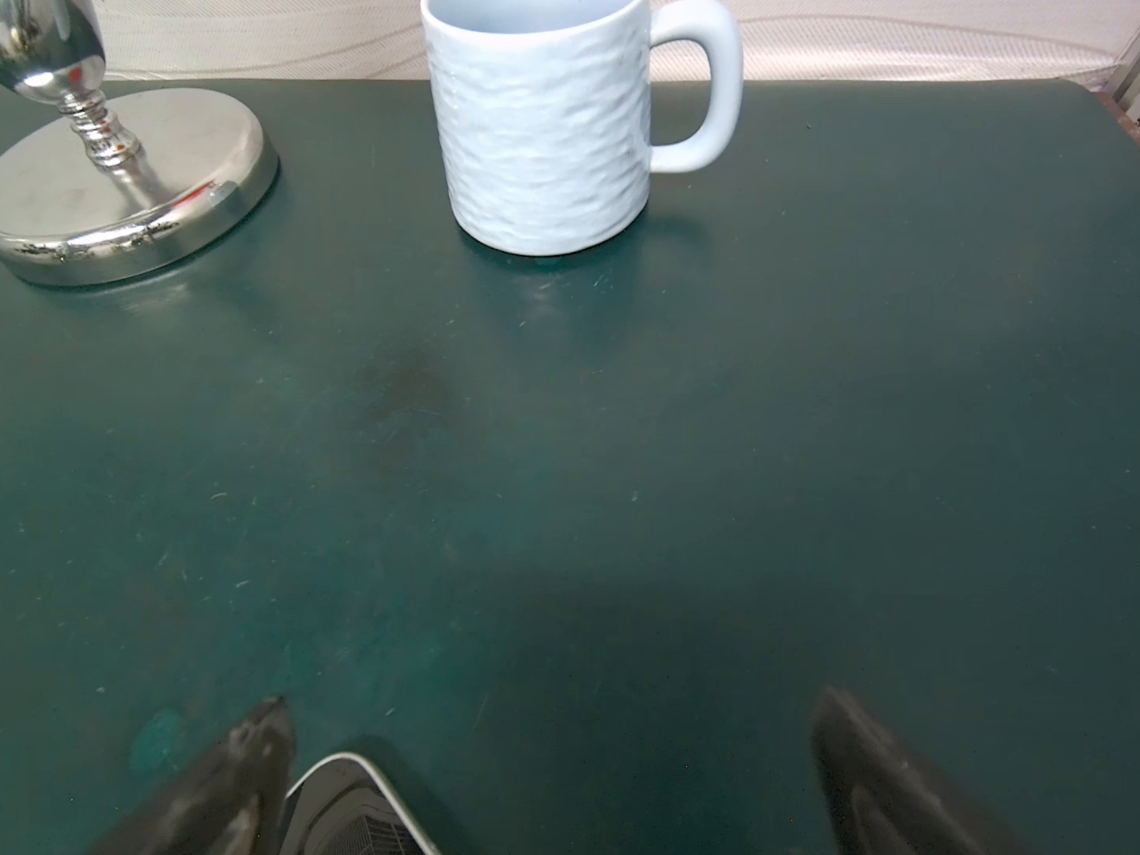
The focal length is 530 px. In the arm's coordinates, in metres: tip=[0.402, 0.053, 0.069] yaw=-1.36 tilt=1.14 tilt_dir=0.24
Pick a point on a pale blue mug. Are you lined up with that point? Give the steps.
Pale blue mug: at (546, 120)
Where the gripper would land, going straight down: (558, 776)
Gap right in the picture ≈ -0.003 m
Gap up in the picture ≈ 0.212 m
Picture right, in the arm's axes = (cos(yaw), sin(yaw)) = (cos(-1.36), sin(-1.36)) = (0.209, -0.978)
Picture up, in the arm's axes = (-sin(yaw), cos(yaw)) = (0.978, 0.209)
Move = gap right × picture right + gap up × picture up = -0.003 × (0.209, -0.978) + 0.212 × (0.978, 0.209) = (0.207, 0.047) m
Target = tip + move = (0.402, 0.053) + (0.207, 0.047) = (0.609, 0.100) m
Length of the move = √(0.207² + 0.047²) = 0.212 m
Lined up (within 0.02 m)? 0.212 ≥ 0.02, so no
